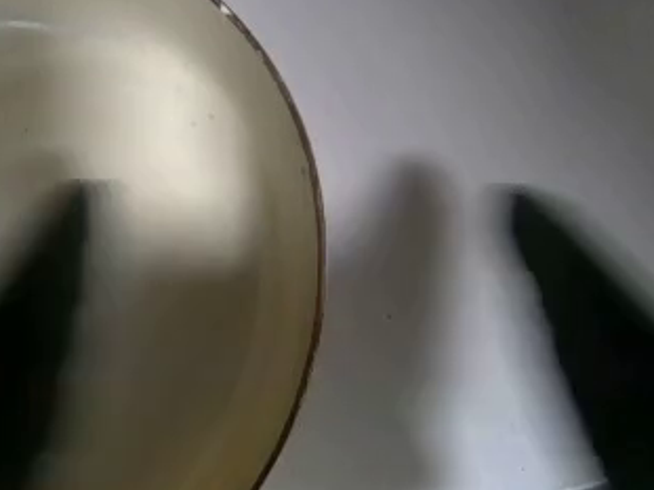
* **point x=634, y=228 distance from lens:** 17.4 centimeters
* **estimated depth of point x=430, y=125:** 17.4 centimeters
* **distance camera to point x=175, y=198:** 15.1 centimeters
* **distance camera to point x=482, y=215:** 17.1 centimeters
